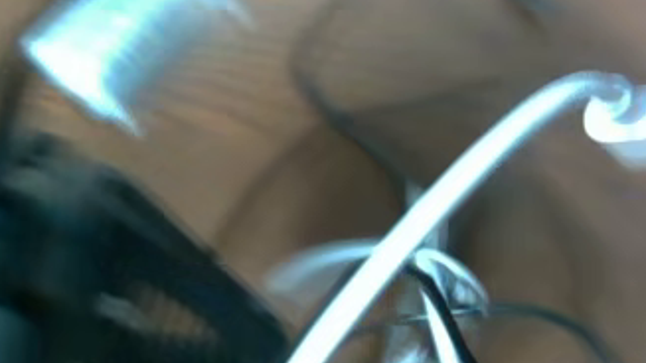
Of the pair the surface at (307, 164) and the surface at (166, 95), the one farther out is the surface at (166, 95).
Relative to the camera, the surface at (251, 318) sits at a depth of 18.3 cm.
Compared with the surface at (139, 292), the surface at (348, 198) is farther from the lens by 18.9 cm.
